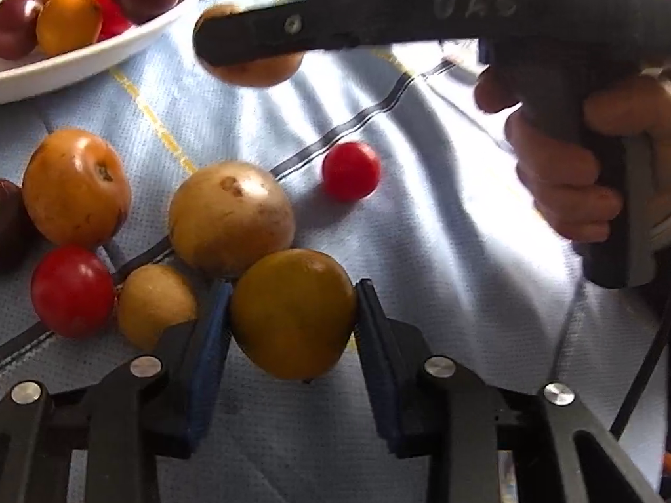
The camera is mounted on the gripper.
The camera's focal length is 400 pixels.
What 3D move in camera directions (left/right, up/down, forward/back) takes the orange fruit seen at <76, 187> to the position of the tan fruit seen at <232, 218>? Report lengths in centimetres.
=> 5 cm right, 1 cm down and 1 cm forward.
Looking at this image, is the yellow-orange fruit seen at <292, 315> placed to the right or the left of the orange fruit seen at <76, 187>?
=> Right.
If the tan fruit seen at <232, 218> were picked up and set down at the red tomato seen at <73, 292>, which way would it have moved across the image: left or right?
=> Left.
